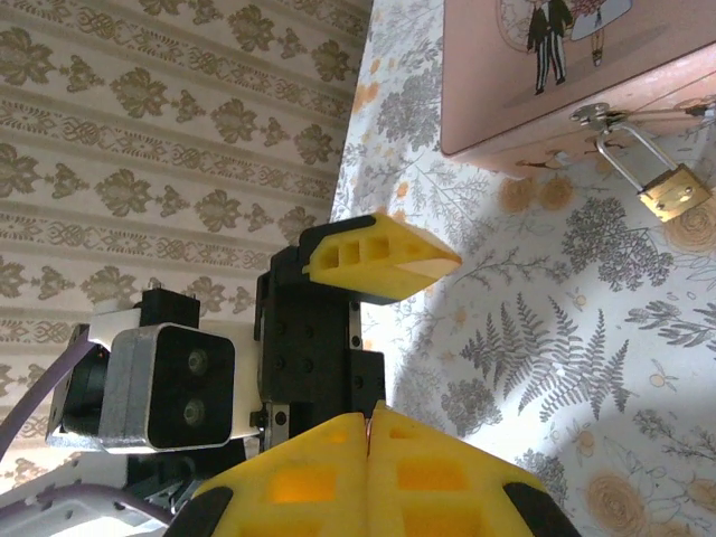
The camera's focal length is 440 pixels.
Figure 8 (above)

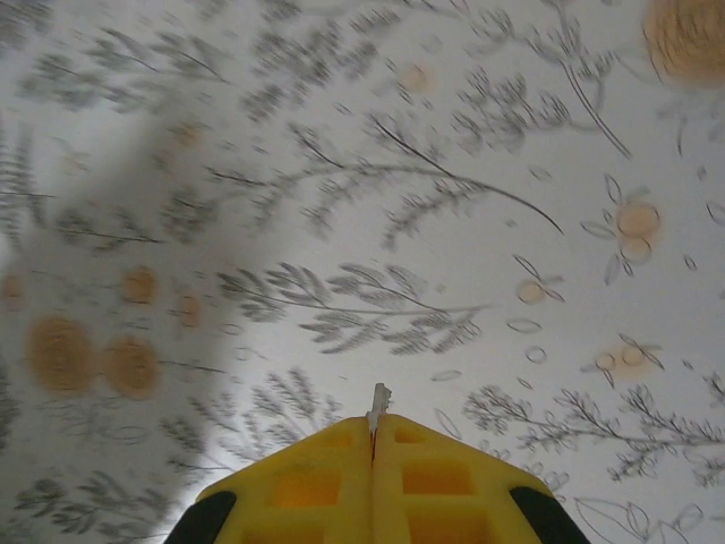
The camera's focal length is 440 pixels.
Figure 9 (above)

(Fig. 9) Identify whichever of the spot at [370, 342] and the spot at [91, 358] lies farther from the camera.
spot at [91, 358]
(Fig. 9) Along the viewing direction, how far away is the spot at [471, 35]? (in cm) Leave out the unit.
15.8
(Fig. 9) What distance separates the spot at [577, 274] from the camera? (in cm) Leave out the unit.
15.4
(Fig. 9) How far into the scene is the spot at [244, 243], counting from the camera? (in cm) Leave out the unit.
18.3
